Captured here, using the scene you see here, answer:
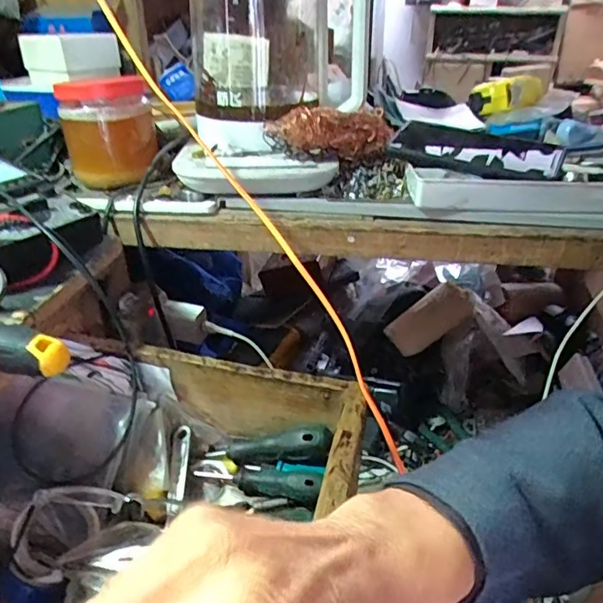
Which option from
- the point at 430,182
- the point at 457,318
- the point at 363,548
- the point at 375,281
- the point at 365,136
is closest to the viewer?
the point at 363,548

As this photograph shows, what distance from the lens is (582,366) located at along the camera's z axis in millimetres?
723

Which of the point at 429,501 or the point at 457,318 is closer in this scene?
the point at 429,501

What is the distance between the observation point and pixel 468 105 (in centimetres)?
60.2

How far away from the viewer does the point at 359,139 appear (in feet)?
1.72

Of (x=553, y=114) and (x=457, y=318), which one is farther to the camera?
(x=457, y=318)

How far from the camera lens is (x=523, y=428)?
0.31m

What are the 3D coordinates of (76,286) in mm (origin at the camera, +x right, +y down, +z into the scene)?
(-182, -13, 426)

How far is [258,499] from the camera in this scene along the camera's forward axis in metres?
0.45

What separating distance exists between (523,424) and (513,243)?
205 millimetres

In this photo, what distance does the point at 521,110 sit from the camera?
1.928ft

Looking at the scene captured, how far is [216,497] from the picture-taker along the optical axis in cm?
46.3

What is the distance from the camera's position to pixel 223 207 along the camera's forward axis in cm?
51.6

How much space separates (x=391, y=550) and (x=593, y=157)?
494 mm

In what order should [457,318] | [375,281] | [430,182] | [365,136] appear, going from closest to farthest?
[430,182] → [365,136] → [457,318] → [375,281]

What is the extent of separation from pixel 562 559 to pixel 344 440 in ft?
0.52

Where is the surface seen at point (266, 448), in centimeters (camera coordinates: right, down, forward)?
(-3.0, 12.8, 46.1)

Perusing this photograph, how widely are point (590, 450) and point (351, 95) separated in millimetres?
423

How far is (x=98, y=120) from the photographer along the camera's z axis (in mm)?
536

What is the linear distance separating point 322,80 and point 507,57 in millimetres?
2101

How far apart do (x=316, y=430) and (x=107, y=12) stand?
1.309 ft

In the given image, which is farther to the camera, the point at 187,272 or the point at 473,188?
the point at 187,272

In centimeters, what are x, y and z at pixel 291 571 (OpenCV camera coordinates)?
(-0.3, 8.7, 17.0)
